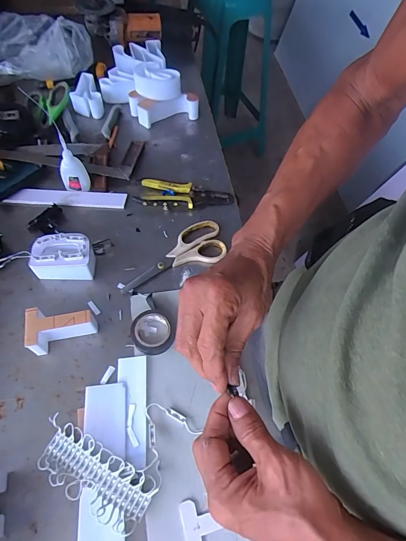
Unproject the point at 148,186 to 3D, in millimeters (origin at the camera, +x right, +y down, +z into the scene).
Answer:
(-98, -152, 624)

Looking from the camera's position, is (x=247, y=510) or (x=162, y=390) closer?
(x=247, y=510)

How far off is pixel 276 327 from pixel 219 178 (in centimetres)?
34.9

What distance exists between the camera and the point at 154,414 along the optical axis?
42.8cm

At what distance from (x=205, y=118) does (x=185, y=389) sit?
0.56 m

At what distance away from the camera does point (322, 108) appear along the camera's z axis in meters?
0.37

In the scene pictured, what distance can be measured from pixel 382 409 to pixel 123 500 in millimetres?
299

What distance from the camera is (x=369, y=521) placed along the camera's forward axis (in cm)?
24.6

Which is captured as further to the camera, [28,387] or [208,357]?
[28,387]

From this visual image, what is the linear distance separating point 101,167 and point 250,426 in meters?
0.52

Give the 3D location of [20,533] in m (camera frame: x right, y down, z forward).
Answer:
(-0.198, 0.286, 0.376)

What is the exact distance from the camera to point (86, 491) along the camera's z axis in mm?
381

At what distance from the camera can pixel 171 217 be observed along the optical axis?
1.984ft

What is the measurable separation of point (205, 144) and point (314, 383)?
22.29 inches

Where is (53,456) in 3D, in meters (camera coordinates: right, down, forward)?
(-0.175, 0.218, 0.406)

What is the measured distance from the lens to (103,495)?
37.8 centimetres

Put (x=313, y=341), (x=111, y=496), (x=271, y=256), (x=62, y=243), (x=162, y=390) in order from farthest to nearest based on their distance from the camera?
(x=62, y=243) → (x=162, y=390) → (x=111, y=496) → (x=271, y=256) → (x=313, y=341)

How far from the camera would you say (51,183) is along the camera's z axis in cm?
62.7

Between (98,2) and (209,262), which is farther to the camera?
(98,2)

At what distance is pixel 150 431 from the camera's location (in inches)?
16.48

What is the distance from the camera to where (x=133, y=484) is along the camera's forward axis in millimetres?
386

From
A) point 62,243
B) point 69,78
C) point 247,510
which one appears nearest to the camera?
point 247,510

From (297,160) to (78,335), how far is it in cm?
36.4
